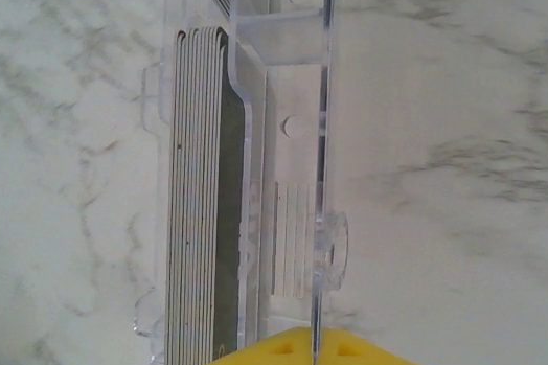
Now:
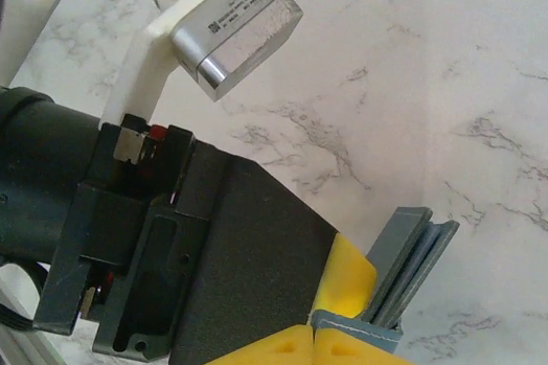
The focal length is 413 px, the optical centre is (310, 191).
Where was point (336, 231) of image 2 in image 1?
moved
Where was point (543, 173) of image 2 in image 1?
out of view
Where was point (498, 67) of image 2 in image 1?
[48, 291]
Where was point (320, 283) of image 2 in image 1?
moved
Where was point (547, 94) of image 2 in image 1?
[78, 327]
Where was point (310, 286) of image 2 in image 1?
moved
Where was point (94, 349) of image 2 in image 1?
moved
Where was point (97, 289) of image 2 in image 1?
out of view
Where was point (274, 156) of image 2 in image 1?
out of view
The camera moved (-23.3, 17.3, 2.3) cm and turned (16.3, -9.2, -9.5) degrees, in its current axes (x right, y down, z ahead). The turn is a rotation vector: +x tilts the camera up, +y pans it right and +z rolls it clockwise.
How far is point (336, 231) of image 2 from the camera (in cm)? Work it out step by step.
Same point in image 1: it moved, so can't triangulate
Depth ≈ 11.8 cm
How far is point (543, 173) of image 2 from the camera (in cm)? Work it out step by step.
Same point in image 1: out of view, so can't triangulate
Depth ≈ 19.4 cm
